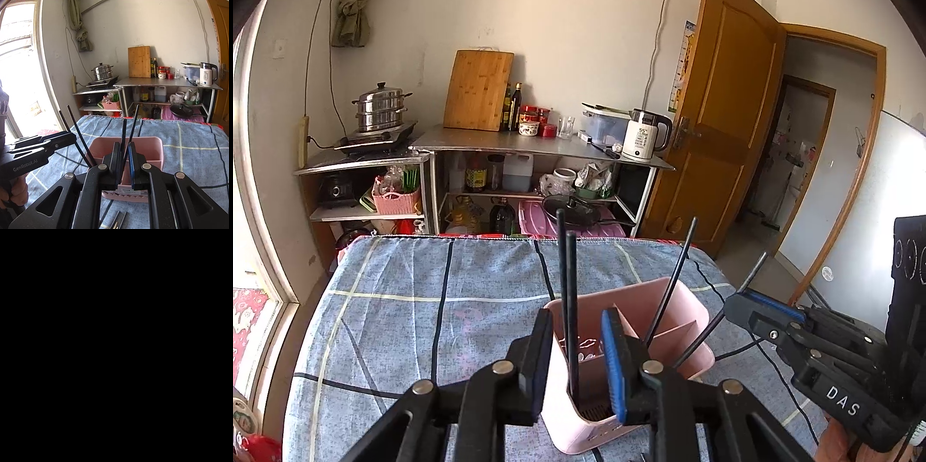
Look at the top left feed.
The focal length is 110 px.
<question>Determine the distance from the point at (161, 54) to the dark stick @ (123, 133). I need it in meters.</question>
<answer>That's roughly 1.43 meters.</answer>
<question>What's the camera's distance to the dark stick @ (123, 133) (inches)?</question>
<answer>Its depth is about 5 inches.</answer>
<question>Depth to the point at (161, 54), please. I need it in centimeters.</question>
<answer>Close to 115 centimeters.</answer>
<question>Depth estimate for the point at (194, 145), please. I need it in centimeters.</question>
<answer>Its depth is about 30 centimeters.</answer>
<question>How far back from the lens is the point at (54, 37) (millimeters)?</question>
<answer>Looks like 970 millimeters.</answer>
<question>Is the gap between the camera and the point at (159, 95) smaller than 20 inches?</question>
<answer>no</answer>
